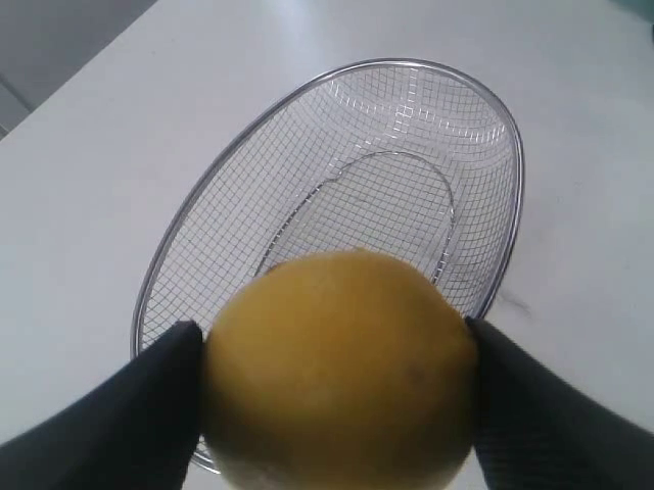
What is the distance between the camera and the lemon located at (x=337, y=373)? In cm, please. 9.5 cm
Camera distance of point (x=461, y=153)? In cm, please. 36.7 cm
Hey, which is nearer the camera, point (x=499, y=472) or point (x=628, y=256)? point (x=499, y=472)
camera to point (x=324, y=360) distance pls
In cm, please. 9.6 cm
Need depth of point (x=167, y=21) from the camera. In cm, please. 55.9 cm
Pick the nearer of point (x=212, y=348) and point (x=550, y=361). point (x=212, y=348)
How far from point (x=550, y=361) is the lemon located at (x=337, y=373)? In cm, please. 26.2 cm
